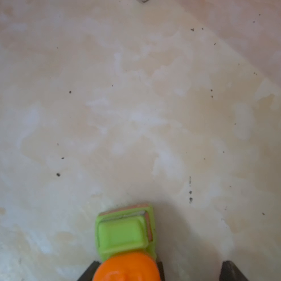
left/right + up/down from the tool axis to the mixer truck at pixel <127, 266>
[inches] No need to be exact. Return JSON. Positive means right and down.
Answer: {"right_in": 0, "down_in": -1}
